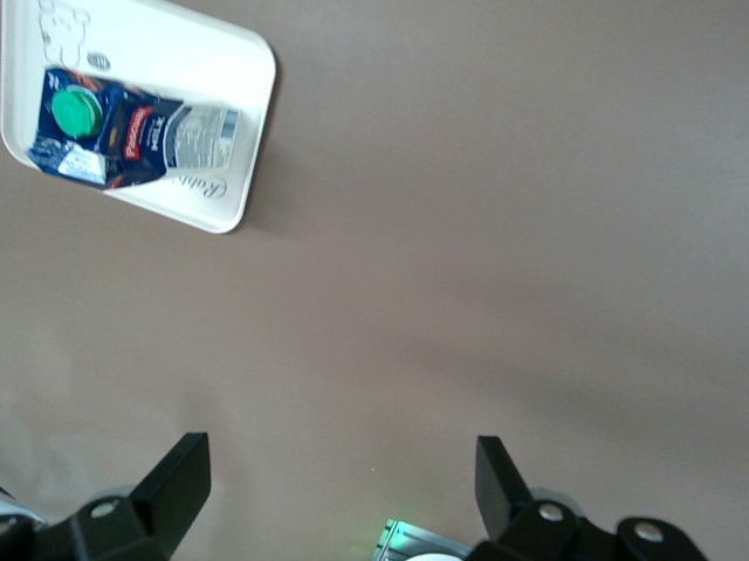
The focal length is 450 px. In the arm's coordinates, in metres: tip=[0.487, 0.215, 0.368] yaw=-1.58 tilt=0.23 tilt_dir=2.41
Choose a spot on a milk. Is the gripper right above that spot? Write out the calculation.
Milk: at (122, 130)
Where the gripper would land: (413, 243)
Gap right in the image ≈ -0.209 m
Gap up in the image ≈ 0.121 m
Image right, in the arm's axes = (cos(yaw), sin(yaw)) = (cos(-1.58), sin(-1.58)) = (-0.009, -1.000)
Image up, in the arm's axes = (-sin(yaw), cos(yaw)) = (1.000, -0.009)
Move = gap right × image right + gap up × image up = -0.209 × (-0.009, -1.000) + 0.121 × (1.000, -0.009) = (0.123, 0.208) m
New position = tip + move = (0.487, 0.215) + (0.123, 0.208) = (0.610, 0.423) m
Length of the move = √(0.123² + 0.208²) = 0.242 m
Lined up (within 0.02 m)? 0.242 ≥ 0.02, so no
